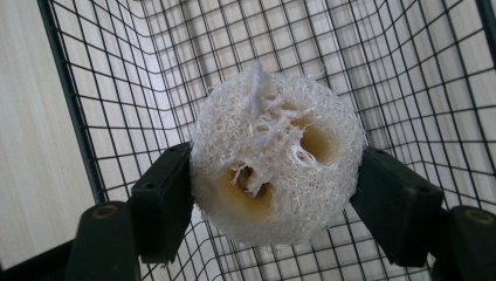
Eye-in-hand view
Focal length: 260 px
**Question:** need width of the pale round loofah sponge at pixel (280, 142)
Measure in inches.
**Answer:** 2.0

